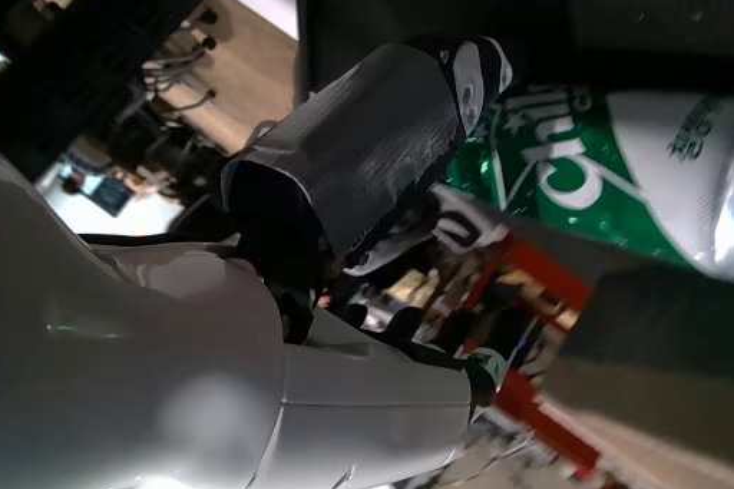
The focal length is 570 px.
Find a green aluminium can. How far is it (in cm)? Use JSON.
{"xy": [693, 179], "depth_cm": 14.1}
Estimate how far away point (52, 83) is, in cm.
30.1
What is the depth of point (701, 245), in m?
0.145
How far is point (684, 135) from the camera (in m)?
0.144
